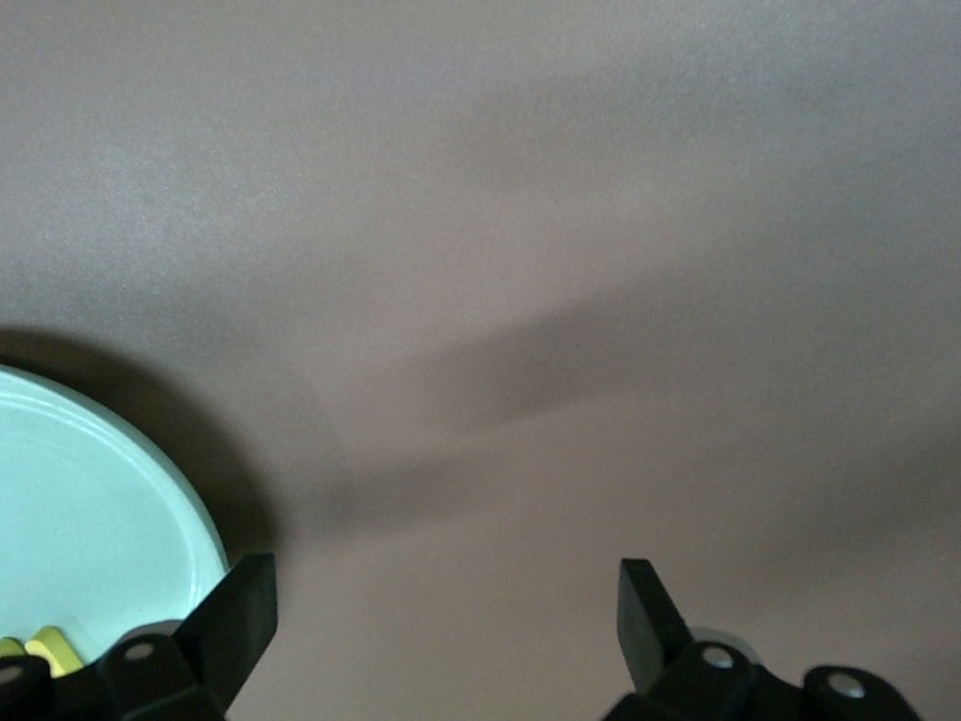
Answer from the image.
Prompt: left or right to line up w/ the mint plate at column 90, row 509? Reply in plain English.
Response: Aligning the TCP with the mint plate at column 90, row 509 requires a shift to the left.

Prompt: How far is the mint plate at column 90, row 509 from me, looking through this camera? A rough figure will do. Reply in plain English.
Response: The camera sees the mint plate at column 90, row 509 at a depth of 244 mm.

